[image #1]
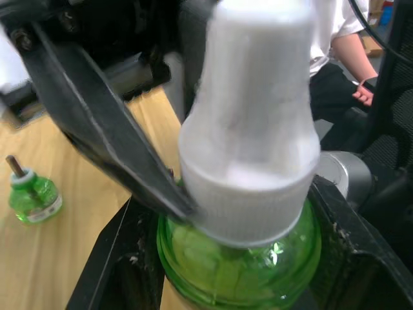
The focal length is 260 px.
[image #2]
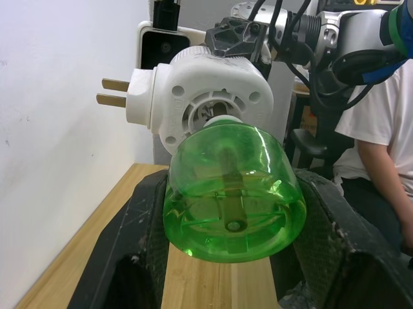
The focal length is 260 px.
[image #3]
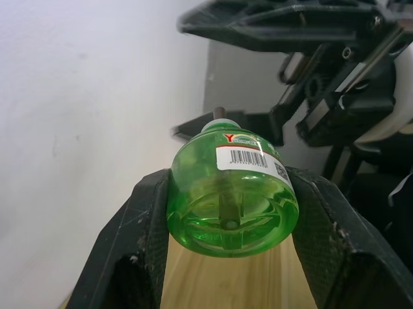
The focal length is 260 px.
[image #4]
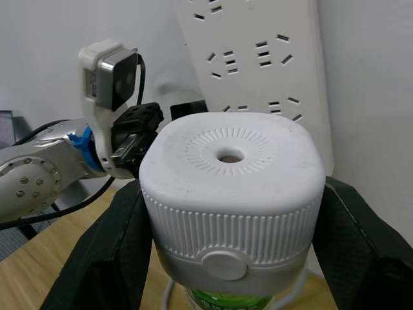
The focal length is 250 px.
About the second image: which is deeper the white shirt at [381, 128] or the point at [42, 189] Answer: the white shirt at [381, 128]
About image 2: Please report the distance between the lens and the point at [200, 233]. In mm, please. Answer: 74 mm
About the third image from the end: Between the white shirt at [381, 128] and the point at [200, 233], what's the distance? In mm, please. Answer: 959 mm
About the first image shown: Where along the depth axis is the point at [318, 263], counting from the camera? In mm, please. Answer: 65 mm
